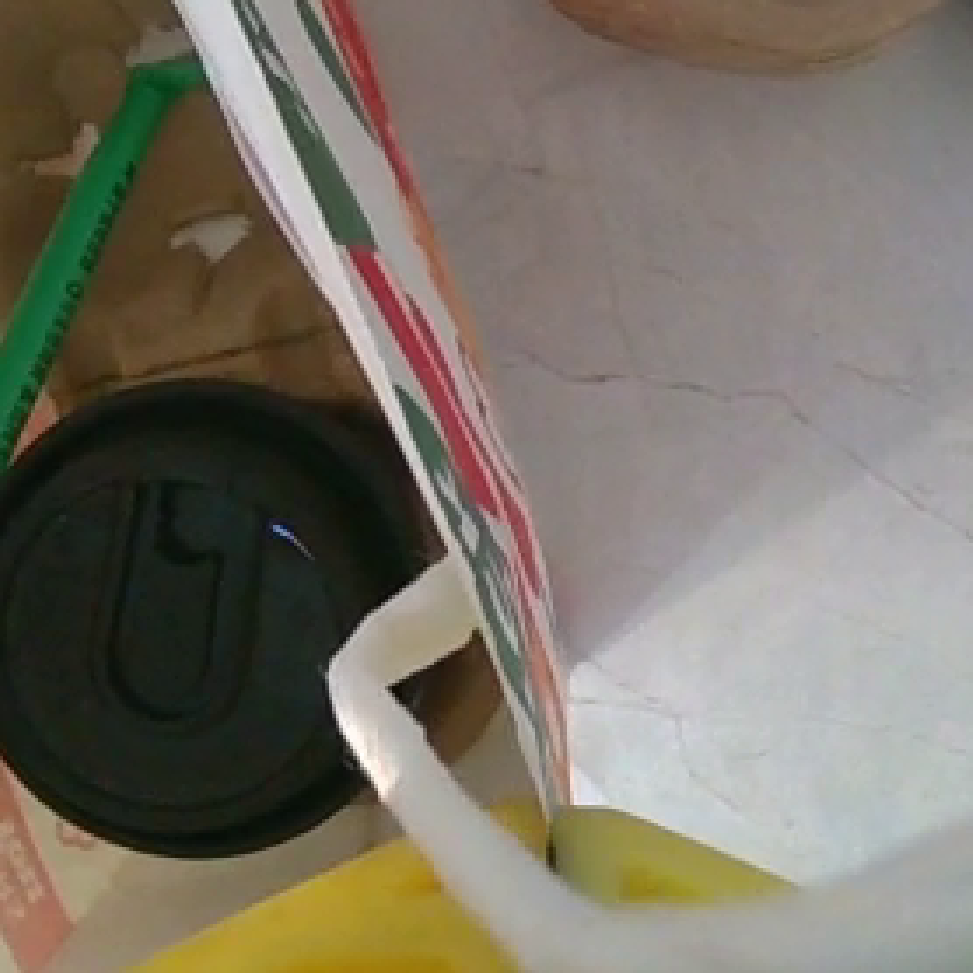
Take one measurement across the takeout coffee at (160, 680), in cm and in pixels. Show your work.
True span ≈ 9.1 cm
Endpoints: (110, 843), (254, 382)
Span in pixels = √((254 - 110)² + (843 - 382)²) = 483 px
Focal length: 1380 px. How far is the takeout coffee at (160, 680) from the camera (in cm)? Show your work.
Distance from the camera = focal length · true span / span in pixels = 1380 · 9.1 / 483 = 26.0 cm
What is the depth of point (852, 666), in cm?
35.0
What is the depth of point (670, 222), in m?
0.347
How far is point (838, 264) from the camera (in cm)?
34.5
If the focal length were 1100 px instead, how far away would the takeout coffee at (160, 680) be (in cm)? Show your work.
Distance from the camera = focal length · true span / span in pixels = 1100 · 9.1 / 483 = 20.7 cm
